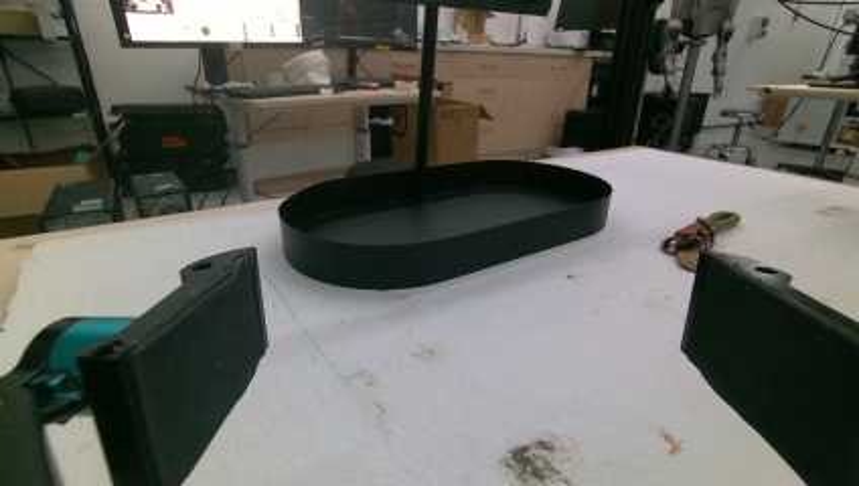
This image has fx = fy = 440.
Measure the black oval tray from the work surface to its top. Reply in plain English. Its top is 3.3cm up.
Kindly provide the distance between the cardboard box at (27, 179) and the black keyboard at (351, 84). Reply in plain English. ~147.4cm
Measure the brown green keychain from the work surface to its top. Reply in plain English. It stands 2.0cm high.
